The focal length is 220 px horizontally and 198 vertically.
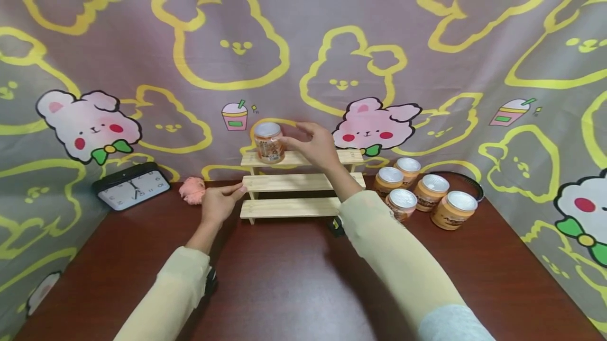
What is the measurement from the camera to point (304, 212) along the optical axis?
541mm

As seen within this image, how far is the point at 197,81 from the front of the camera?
425mm

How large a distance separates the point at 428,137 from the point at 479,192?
245 mm

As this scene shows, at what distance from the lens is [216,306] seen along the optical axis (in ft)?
1.382

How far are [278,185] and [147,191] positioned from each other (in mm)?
371

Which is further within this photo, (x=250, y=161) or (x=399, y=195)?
(x=250, y=161)

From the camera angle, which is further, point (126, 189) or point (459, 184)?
point (459, 184)

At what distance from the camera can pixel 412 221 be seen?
57.3 centimetres

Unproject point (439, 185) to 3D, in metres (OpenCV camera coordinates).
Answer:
(0.313, 0.037, 0.514)

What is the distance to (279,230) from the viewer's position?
0.528 metres

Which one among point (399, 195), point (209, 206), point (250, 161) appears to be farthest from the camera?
point (250, 161)

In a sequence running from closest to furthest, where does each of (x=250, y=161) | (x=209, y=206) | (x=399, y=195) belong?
(x=209, y=206)
(x=399, y=195)
(x=250, y=161)

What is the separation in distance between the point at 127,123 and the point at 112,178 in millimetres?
162

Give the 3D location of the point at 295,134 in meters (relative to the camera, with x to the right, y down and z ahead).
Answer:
(-0.019, -0.094, 0.528)

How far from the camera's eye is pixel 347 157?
55.4 centimetres

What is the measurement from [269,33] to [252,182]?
345 millimetres

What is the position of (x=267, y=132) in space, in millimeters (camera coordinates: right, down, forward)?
(-80, -93, 492)

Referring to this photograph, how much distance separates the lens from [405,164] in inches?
22.63

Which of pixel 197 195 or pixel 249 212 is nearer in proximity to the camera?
pixel 249 212

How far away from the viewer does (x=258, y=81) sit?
0.436m

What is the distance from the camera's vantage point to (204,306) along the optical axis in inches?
16.69

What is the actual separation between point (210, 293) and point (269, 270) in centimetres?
12.0

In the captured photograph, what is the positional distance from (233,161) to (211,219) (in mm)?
229
